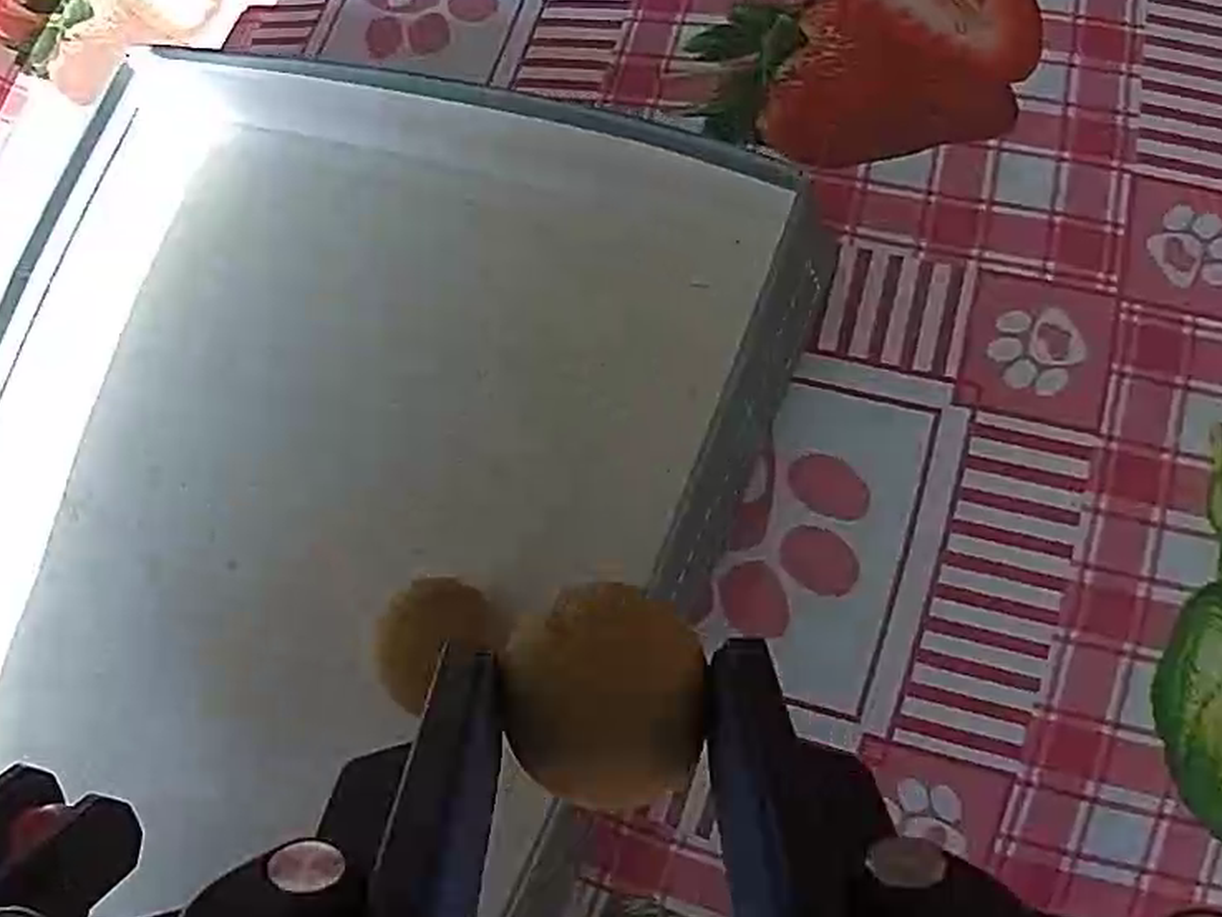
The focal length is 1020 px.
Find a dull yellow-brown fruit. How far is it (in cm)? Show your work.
Location: (609, 665)
Edge pixels: (508, 697), (702, 697)
Apparent span = 702 - 508 = 194 px
Physical span ≈ 2.2 cm
Distance = focal length * physical span / apparent span = 1020 * 2.2 / 194 = 11.6 cm
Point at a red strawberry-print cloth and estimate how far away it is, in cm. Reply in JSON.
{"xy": [1207, 224], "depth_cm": 17.6}
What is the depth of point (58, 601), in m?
0.254
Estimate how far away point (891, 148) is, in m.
0.205
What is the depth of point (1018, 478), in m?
0.179
